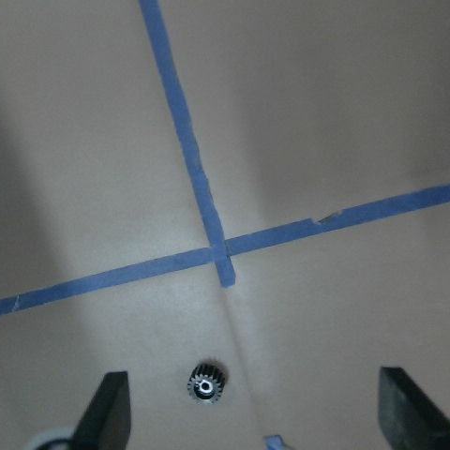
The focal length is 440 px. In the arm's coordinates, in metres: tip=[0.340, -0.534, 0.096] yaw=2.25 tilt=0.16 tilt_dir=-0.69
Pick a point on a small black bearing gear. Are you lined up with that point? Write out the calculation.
Small black bearing gear: at (208, 380)
Going straight down, the gripper lands at: (266, 300)
Gap right in the picture ~ -0.035 m
Gap up in the picture ~ -0.050 m
Picture right, in the arm's axes = (cos(yaw), sin(yaw)) = (cos(2.25), sin(2.25)) = (-0.628, 0.778)
Picture up, in the arm's axes = (-sin(yaw), cos(yaw)) = (-0.778, -0.628)
Move = gap right * picture right + gap up * picture up = -0.035 * (-0.628, 0.778) + (-0.050) * (-0.778, -0.628) = (0.061, 0.004) m
Goal = tip + move = (0.340, -0.534) + (0.061, 0.004) = (0.401, -0.530) m
Length of the move = sqrt(0.061**2 + 0.004**2) = 0.061 m
Lined up (within 0.02 m)? 0.061 >= 0.02, so no
